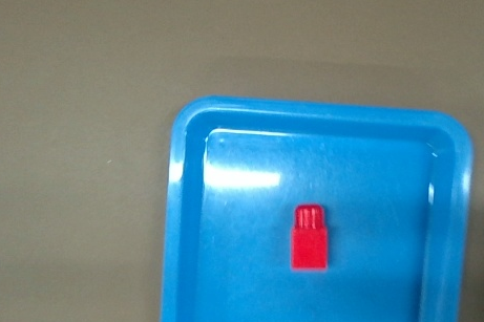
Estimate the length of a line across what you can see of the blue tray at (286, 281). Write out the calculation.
Real size ≈ 26.4 cm
Endpoints: (164, 274), (458, 292)
Size in pixels = √((458 - 164)² + (292 - 274)²) = 295 px
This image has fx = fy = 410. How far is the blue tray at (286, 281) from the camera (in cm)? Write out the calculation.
Depth = focal length · real size / size in pixels = 410 · 26.4 / 295 = 36.7 cm
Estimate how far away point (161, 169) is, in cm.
39.0
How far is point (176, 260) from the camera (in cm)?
36.9
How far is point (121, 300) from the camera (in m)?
0.40
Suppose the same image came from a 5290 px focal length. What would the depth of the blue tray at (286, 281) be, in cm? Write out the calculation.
Depth = focal length · real size / size in pixels = 5290 · 26.4 / 295 = 473.4 cm
